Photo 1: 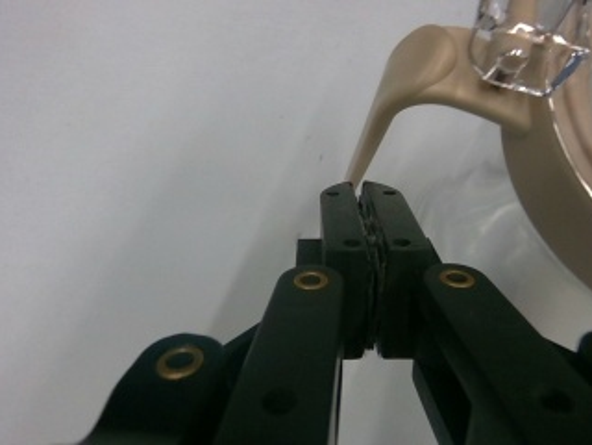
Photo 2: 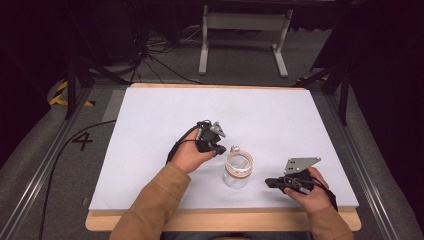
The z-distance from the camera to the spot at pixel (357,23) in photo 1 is 19 centimetres.
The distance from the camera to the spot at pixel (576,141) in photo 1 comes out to 7 centimetres.
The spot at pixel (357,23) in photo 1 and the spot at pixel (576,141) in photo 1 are 16 centimetres apart.
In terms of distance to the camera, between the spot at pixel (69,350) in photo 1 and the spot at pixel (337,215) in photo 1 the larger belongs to the spot at pixel (69,350) in photo 1.
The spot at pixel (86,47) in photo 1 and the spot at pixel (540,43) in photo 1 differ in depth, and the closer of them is the spot at pixel (540,43) in photo 1.
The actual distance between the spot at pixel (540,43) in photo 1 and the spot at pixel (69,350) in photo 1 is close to 16 centimetres.
